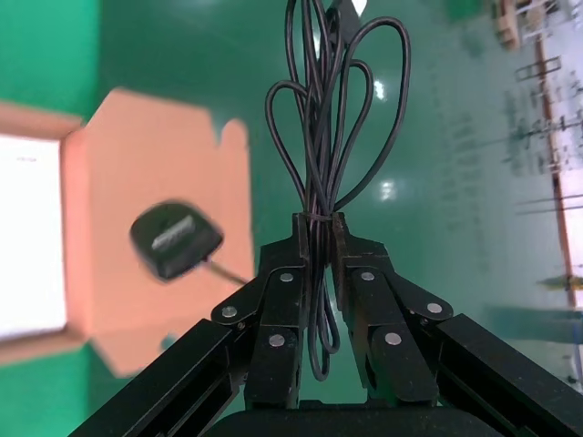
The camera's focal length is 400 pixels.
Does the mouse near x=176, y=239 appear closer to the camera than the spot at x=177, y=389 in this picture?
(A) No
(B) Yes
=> A
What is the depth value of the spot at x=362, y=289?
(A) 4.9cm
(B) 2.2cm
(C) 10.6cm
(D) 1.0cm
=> C
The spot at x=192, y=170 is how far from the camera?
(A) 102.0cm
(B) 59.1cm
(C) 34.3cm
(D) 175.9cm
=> B
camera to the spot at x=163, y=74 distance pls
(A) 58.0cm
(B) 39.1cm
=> A
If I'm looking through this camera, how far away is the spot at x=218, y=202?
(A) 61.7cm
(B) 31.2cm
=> A
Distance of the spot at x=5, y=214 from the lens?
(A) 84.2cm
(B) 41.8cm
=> B
